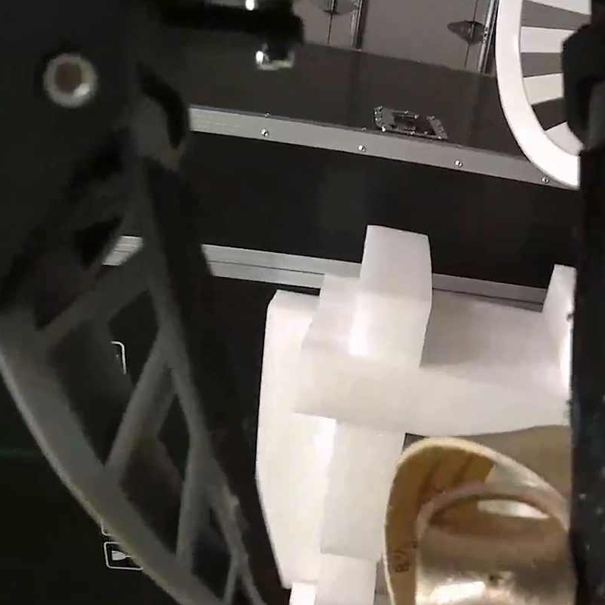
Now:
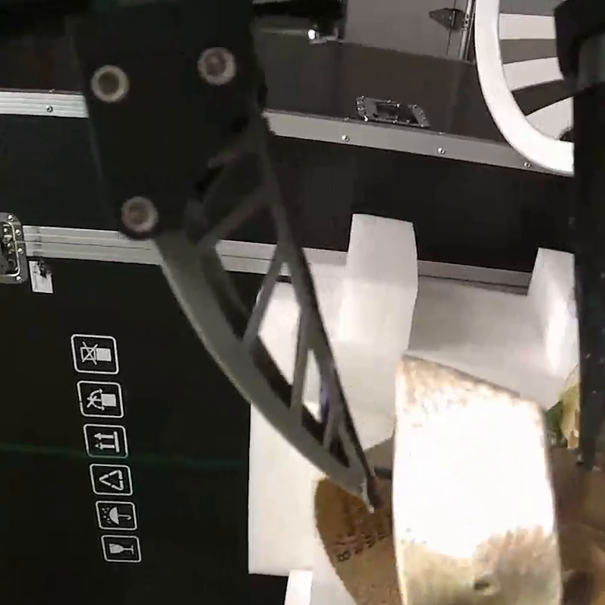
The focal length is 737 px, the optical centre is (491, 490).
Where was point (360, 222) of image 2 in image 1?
[375, 233]
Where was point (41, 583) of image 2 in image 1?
[42, 588]
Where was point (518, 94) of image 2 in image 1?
[538, 108]
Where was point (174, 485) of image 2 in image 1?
hidden
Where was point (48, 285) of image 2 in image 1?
hidden
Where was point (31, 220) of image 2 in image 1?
hidden
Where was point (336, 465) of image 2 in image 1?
moved
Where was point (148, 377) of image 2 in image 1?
hidden
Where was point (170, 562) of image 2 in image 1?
hidden
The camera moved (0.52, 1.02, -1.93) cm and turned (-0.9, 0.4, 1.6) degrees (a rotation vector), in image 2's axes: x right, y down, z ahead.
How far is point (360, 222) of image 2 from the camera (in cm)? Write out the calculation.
Same point in image 1: (375, 233)
Lens distortion: small
Corrected for the turn = (375, 233) rotated by (0.9, -0.4, -1.6) degrees = (362, 223)
Shift in x = 362 - 360 = 2 px, too small to triangulate
Estimated depth ≈ 99.6 cm
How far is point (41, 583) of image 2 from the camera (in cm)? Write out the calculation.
Same point in image 1: (42, 588)
Lens distortion: too large to triangulate
Estimated depth ≈ 143.1 cm
